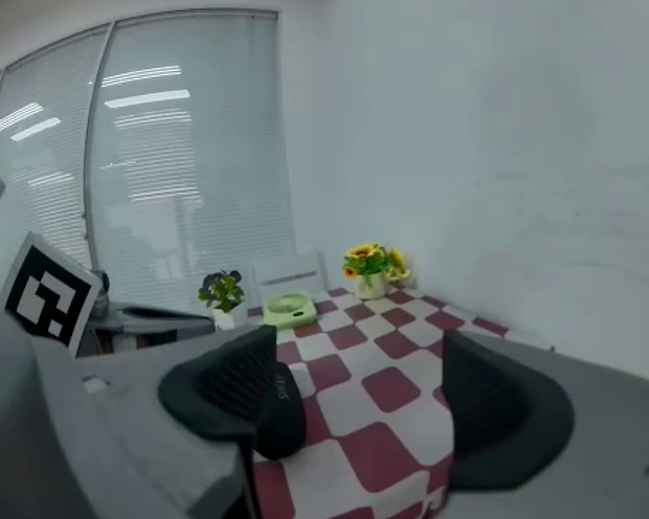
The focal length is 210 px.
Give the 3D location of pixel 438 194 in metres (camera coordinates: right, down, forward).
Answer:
(0.281, -0.155, 0.464)

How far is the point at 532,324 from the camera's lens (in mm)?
294

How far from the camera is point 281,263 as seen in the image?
3.555 ft

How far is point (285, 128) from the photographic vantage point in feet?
3.193

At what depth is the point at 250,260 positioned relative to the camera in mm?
1068

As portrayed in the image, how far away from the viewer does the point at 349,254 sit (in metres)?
0.621

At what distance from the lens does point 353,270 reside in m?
0.595

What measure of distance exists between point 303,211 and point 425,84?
80.0 centimetres

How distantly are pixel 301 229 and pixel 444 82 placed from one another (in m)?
0.882

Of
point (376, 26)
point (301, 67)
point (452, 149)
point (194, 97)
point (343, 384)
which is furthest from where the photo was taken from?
point (301, 67)

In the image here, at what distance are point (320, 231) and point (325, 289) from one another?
312 mm

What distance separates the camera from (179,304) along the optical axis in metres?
1.012

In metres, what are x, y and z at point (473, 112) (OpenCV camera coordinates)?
(0.300, -0.293, 0.306)

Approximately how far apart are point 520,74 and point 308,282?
1124mm

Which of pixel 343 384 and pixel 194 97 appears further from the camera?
pixel 194 97

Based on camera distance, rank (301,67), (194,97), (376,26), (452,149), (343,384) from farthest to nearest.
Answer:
(301,67), (194,97), (376,26), (452,149), (343,384)

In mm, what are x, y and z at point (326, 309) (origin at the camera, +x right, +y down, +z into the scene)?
(5, 141, 602)

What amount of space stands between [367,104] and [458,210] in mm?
544

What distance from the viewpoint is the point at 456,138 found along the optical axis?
36.6 cm

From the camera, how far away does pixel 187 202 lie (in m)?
0.943

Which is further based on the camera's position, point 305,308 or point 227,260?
point 227,260

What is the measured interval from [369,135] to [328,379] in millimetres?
754
